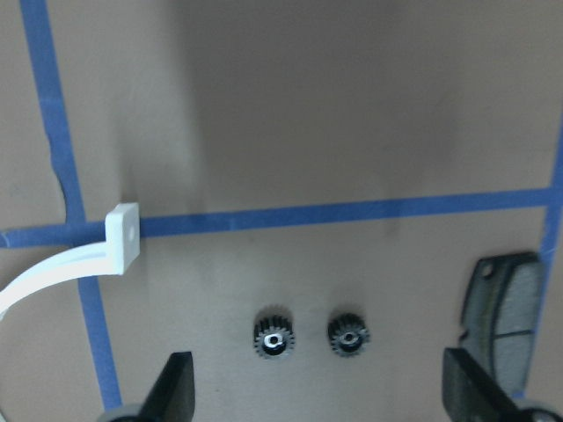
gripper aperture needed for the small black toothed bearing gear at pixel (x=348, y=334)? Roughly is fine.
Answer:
23 mm
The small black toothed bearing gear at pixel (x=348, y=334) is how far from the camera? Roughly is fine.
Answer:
246 mm
